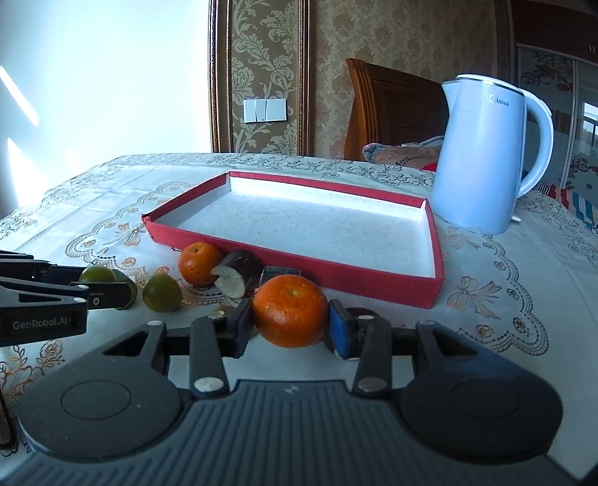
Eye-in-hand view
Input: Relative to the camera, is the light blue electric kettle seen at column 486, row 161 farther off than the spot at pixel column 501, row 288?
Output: yes
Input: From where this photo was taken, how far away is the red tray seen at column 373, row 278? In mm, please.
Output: about 223 mm
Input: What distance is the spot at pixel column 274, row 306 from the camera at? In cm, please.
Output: about 12.6 cm
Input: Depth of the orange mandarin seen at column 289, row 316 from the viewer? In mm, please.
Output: about 123 mm
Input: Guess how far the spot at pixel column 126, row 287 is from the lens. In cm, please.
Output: about 17.5 cm
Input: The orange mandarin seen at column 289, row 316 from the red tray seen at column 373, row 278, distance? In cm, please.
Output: about 12.2 cm
